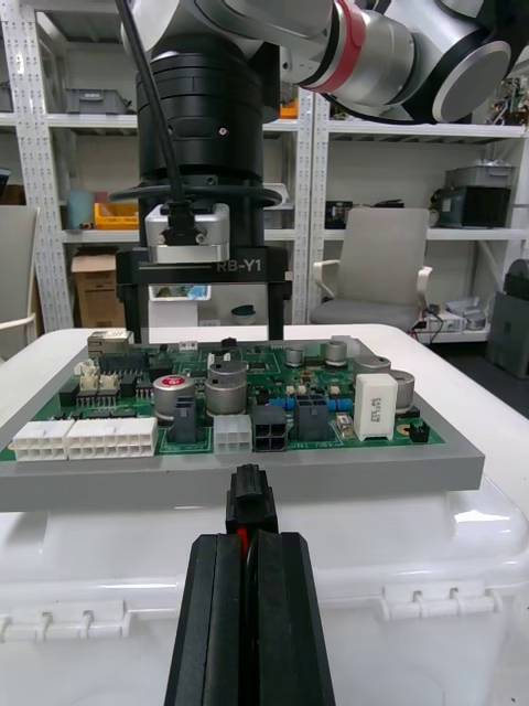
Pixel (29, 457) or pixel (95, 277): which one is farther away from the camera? pixel (95, 277)
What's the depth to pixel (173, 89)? 26 cm
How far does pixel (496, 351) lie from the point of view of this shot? 257 cm
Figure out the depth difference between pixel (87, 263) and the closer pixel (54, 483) 214 cm
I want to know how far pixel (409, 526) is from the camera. 18 cm
